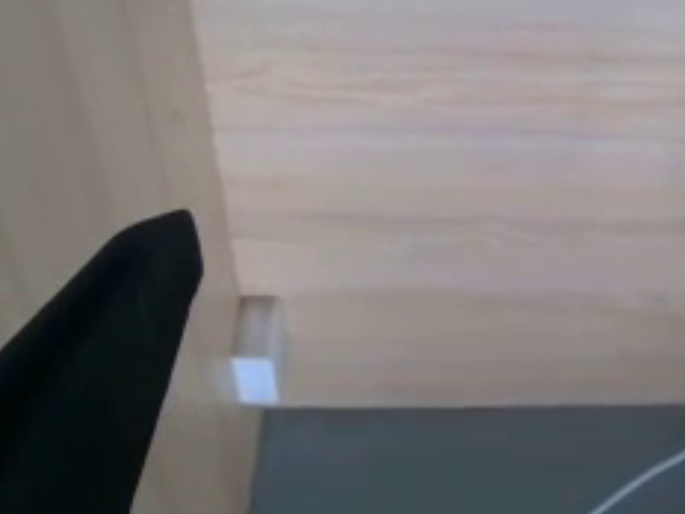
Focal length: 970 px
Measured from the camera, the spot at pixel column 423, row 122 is eighty-four centimetres away.
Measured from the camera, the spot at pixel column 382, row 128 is eighty-four centimetres away.
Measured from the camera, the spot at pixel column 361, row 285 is ninety-eight centimetres away.
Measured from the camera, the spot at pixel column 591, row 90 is eighty-one centimetres away.
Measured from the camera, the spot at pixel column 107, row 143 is fifty-six centimetres away.
